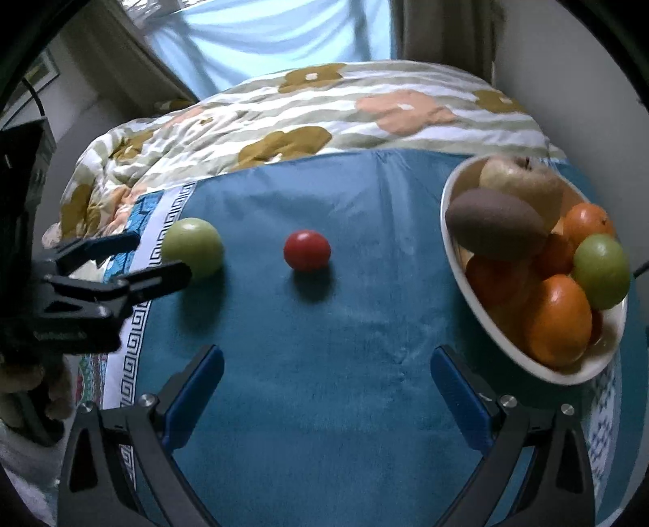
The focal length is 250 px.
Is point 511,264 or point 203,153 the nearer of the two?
point 511,264

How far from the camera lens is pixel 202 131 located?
71.1cm

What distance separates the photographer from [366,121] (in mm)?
559

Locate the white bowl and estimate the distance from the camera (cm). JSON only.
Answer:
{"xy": [461, 281], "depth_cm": 12.5}

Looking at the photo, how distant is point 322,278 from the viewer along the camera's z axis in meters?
0.182

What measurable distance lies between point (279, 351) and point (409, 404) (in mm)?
93

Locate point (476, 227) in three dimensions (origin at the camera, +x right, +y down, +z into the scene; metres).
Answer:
(0.081, -0.027, 0.114)

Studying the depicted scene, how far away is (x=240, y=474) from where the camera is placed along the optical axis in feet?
0.412

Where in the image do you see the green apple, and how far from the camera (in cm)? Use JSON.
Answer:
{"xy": [194, 247], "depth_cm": 16.8}

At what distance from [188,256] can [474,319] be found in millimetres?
211

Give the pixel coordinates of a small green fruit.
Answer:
(602, 271)

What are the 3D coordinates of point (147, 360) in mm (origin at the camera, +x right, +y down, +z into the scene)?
(-163, 77, 177)

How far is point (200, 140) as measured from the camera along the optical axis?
0.694 meters

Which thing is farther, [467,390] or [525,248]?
[525,248]

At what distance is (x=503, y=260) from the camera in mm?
112

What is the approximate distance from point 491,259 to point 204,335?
0.686ft

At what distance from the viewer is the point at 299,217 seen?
0.212m

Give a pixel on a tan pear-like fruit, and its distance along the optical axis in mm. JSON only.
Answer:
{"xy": [523, 183], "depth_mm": 114}

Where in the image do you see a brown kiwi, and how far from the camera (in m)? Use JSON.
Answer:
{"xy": [495, 235], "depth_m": 0.108}

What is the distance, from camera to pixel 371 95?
24.46 inches

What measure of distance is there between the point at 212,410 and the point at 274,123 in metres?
0.753

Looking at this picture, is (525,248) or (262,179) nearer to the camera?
(525,248)
